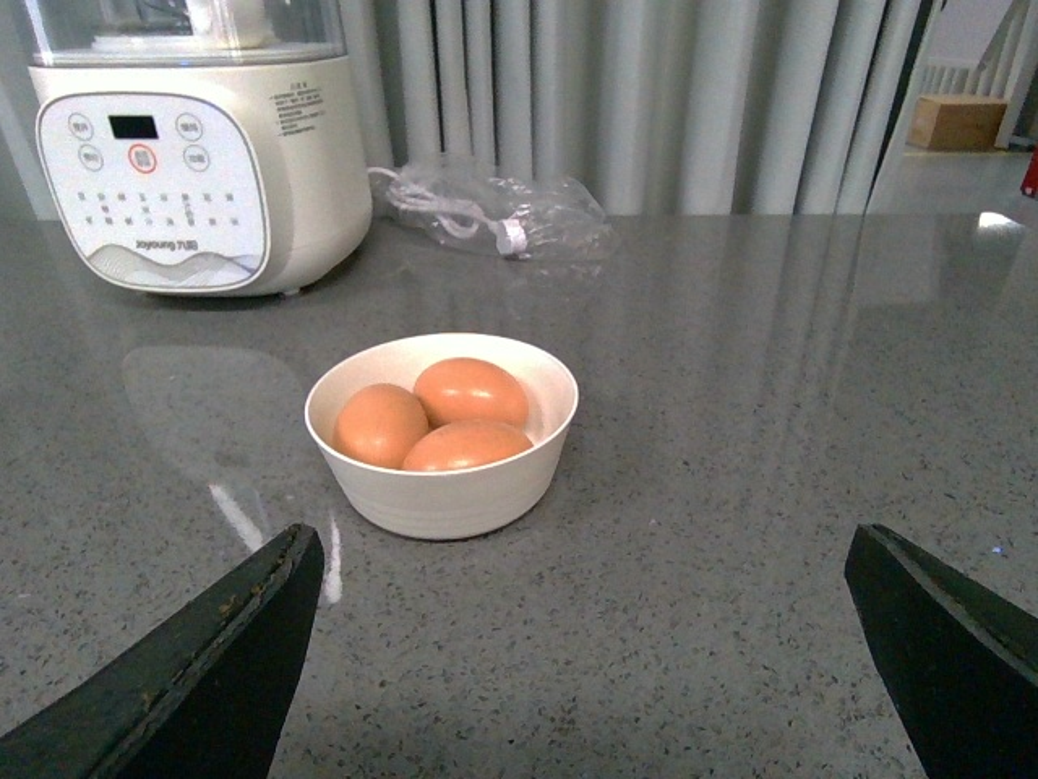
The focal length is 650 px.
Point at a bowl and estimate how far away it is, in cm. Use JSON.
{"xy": [448, 503], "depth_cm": 25.2}
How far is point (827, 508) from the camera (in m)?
0.289
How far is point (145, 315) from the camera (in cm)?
49.2
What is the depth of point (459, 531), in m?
0.266
